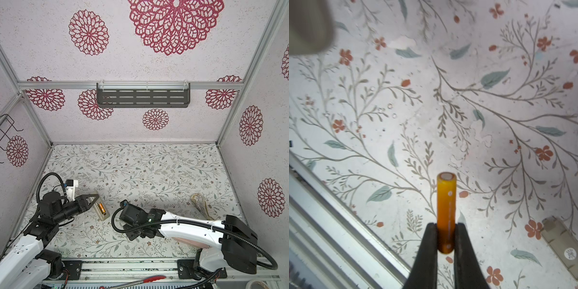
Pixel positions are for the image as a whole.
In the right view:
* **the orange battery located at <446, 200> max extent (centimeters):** 4.4
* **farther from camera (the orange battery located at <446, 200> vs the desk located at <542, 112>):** desk
